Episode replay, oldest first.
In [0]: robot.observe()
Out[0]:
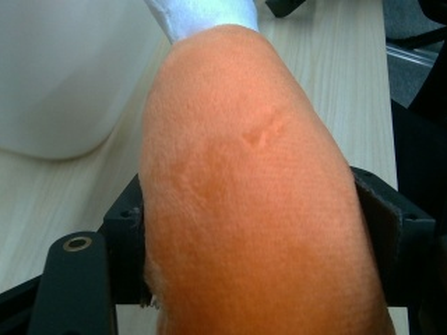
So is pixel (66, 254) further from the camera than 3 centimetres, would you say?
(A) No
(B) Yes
B
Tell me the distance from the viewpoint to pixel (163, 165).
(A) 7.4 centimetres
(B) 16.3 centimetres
A
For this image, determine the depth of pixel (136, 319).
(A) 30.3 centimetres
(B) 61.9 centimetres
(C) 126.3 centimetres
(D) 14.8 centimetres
D
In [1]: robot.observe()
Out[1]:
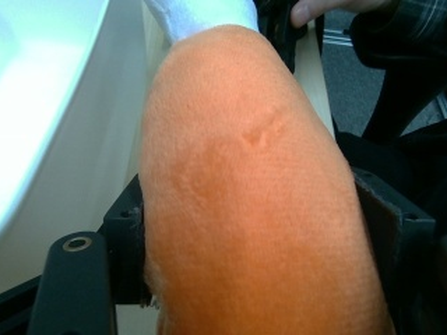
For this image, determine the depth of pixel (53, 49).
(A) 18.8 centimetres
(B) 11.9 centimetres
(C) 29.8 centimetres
C
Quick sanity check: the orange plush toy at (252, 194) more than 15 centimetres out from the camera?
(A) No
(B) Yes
A
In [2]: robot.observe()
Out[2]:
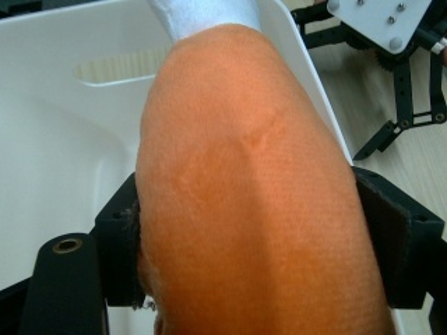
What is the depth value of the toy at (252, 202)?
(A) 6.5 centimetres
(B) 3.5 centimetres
A
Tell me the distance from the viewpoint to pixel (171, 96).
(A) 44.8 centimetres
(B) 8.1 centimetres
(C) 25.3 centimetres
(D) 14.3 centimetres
B
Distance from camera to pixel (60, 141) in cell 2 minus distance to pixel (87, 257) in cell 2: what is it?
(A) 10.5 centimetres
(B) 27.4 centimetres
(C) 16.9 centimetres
C
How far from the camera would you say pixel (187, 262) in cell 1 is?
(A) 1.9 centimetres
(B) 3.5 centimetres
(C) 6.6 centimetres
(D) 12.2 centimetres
C
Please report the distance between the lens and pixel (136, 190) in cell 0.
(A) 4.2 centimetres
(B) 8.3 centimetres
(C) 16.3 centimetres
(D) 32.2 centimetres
B
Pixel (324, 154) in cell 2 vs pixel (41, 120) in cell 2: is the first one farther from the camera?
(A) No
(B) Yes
A
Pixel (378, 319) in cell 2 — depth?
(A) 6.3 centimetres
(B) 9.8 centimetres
A
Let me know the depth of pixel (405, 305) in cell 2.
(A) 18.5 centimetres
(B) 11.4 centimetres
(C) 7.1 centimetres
C
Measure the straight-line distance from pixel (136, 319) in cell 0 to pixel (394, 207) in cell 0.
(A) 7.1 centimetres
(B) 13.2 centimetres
B
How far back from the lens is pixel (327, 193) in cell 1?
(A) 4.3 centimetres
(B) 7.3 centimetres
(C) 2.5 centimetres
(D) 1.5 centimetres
B
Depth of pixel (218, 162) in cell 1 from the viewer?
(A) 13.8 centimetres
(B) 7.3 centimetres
B
